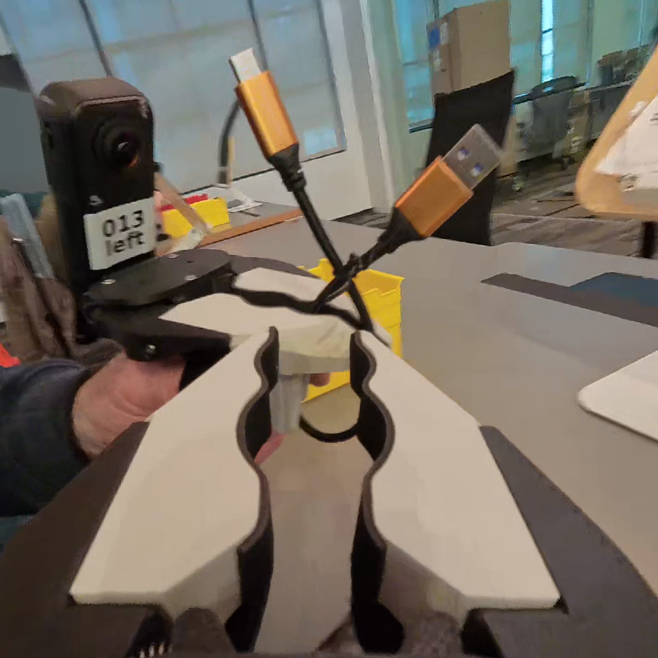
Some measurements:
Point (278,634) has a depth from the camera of 0.26 m.
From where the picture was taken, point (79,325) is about 2.15 m away.
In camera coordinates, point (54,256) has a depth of 1.95 m.
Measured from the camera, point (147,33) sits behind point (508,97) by 3.39 m.
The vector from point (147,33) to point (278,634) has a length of 5.54 m.
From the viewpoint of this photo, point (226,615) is 0.07 m away.
